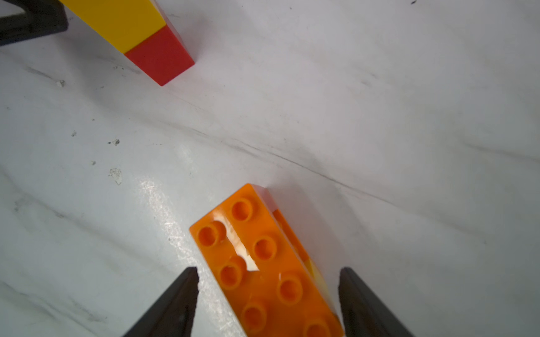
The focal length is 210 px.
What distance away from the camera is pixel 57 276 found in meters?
0.153

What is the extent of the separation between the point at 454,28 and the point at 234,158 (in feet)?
0.567

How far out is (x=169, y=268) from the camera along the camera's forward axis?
0.145 metres

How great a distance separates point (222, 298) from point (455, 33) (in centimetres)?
22.8

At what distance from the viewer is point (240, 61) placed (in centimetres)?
15.7

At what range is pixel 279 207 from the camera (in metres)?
0.141

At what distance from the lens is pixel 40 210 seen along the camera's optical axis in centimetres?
16.0

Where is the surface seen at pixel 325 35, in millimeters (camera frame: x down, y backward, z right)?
(-91, -153, 40)

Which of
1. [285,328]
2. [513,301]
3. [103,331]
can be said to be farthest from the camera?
[103,331]

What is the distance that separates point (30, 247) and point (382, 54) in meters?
0.291

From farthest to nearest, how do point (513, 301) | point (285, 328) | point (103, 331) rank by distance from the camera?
point (103, 331) > point (513, 301) > point (285, 328)

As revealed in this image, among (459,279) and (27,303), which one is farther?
(27,303)

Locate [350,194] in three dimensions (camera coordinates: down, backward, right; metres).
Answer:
(0.015, -0.138, 0.052)

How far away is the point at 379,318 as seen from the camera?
7.2 cm

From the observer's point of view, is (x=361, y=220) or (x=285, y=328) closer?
(x=285, y=328)

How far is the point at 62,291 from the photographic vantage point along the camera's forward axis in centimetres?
15.1

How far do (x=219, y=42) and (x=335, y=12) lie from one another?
8.9 centimetres

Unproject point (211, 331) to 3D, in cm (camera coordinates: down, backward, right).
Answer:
(9.8, -13.7, -3.8)

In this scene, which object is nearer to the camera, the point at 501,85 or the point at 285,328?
the point at 285,328

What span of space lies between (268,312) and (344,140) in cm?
10.6

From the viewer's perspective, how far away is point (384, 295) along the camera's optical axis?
0.129m

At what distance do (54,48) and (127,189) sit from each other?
0.140 m

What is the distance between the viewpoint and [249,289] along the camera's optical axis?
3.17 inches
